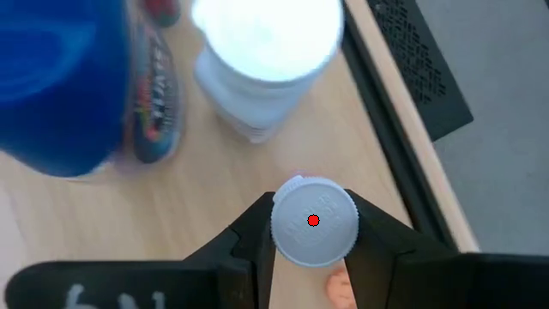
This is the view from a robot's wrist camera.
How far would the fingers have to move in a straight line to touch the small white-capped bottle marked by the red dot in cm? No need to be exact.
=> Distance from the fingertips to the small white-capped bottle marked by the red dot: 3 centimeters.
